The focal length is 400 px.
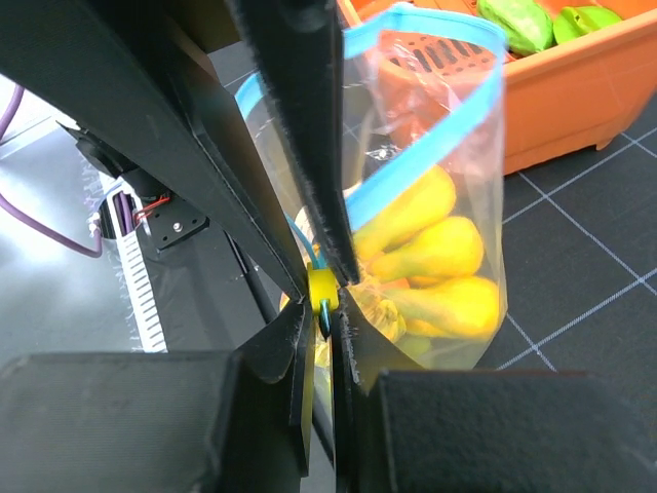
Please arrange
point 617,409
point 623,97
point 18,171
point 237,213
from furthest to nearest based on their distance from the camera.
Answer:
point 18,171, point 623,97, point 237,213, point 617,409

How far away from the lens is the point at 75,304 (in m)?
0.469

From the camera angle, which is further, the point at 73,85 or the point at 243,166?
the point at 243,166

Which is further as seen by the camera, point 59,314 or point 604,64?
point 59,314

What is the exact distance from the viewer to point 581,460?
0.029 meters

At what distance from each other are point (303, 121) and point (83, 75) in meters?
0.036

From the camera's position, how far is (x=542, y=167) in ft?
1.341

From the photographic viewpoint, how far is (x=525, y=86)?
27.5cm

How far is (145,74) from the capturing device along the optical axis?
0.207 ft

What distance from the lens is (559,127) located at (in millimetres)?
334

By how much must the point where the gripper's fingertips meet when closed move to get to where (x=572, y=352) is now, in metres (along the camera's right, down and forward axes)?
(0.200, 0.069, 0.174)

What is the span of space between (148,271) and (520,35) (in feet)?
1.608

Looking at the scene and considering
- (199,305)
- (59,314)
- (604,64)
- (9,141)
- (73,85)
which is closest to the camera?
(73,85)

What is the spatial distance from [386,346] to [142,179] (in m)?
0.460

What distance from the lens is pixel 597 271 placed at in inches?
13.71

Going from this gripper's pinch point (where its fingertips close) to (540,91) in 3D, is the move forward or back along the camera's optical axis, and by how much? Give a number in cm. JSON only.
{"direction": "forward", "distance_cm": 13.6}

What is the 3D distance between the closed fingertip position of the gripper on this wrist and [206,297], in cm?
31.0

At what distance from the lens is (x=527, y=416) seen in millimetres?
31

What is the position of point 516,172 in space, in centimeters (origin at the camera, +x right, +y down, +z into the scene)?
(19.4, -7.7, 41.5)

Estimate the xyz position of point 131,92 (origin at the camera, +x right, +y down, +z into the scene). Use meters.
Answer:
(-0.032, -0.025, 0.065)

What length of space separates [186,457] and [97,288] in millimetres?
516

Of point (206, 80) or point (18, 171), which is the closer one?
point (206, 80)

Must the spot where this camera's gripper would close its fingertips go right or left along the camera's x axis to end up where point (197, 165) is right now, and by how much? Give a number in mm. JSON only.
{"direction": "left", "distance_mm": 23}

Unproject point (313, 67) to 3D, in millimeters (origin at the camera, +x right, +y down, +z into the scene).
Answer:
(-3, -31, 69)

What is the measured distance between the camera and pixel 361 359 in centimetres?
8.0
